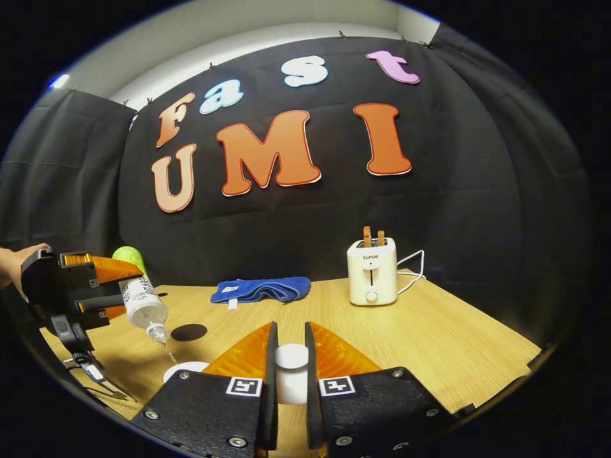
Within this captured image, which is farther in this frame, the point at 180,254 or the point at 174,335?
the point at 180,254

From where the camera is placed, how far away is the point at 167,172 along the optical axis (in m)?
0.736

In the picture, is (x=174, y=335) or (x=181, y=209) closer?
(x=174, y=335)

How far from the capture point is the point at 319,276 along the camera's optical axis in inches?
27.49

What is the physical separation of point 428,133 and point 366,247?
506mm

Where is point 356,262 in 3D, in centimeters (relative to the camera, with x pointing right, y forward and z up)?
(11.8, 45.0, -8.6)

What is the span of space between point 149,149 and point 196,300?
909 millimetres

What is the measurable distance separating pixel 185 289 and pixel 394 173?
97.0 centimetres

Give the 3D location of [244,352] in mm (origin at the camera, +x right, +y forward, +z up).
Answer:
(-34, 95, -83)

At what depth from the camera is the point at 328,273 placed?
2.268 feet

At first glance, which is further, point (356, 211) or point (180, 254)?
point (180, 254)

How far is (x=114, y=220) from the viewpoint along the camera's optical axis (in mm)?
761

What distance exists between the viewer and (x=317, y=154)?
2.061 ft

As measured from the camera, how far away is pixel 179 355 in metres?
0.272

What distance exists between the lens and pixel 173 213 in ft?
2.428

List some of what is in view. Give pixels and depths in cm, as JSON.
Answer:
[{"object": "white teacup lid", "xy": [291, 375], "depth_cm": 8.4}]

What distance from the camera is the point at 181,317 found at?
0.471m

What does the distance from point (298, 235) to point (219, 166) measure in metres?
0.430
